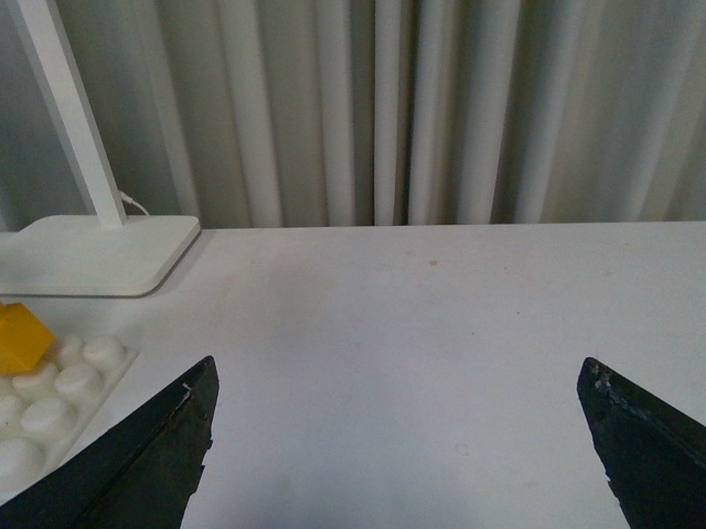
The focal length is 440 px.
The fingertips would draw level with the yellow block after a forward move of 0.157 m.
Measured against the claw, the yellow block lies left.
